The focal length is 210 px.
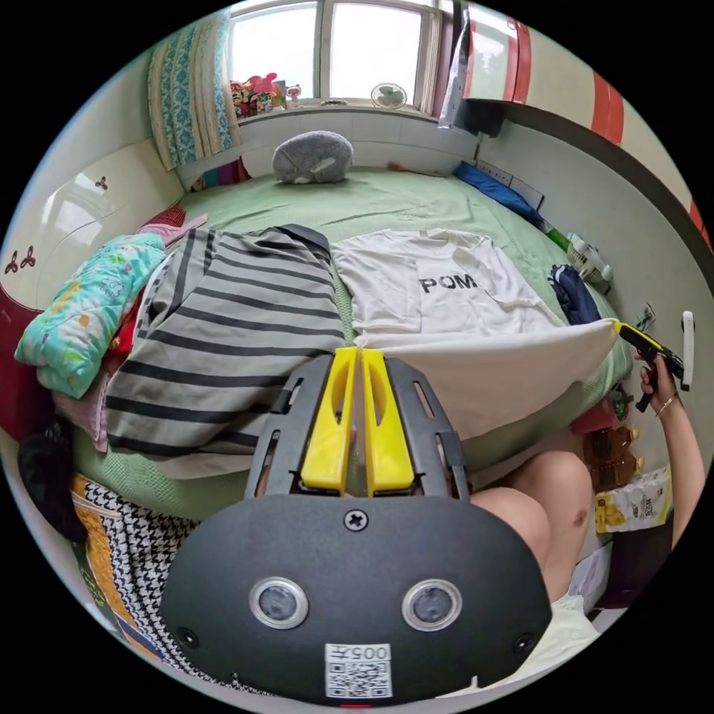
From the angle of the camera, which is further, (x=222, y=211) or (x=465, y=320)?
(x=222, y=211)

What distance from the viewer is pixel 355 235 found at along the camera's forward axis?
576mm

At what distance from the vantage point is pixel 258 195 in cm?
85.1

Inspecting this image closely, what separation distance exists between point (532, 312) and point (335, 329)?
54.9 centimetres

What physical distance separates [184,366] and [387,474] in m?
0.232

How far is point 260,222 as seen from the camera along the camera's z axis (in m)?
0.658

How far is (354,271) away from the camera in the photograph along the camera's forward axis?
48.5 centimetres

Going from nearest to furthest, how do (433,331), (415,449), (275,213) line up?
1. (415,449)
2. (433,331)
3. (275,213)

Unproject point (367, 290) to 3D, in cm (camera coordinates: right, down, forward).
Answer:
(1.7, -16.5, 46.1)

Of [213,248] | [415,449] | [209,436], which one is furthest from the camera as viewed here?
[213,248]

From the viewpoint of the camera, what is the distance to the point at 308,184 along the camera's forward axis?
0.920 metres

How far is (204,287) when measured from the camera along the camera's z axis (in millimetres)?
227

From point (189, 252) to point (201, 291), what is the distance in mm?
120

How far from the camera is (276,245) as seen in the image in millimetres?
337

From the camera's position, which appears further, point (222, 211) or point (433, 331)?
point (222, 211)

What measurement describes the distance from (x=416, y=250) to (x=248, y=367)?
55.9 centimetres

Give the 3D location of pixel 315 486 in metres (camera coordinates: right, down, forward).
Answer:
(-0.015, 0.041, 0.062)

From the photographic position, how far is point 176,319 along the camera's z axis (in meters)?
0.183

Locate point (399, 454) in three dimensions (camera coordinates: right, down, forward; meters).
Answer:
(0.015, 0.033, 0.071)

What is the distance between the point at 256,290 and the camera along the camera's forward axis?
27.4 cm

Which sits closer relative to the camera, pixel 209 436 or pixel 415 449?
pixel 415 449

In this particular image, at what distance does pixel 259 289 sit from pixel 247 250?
0.106 m

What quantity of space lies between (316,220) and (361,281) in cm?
37.7
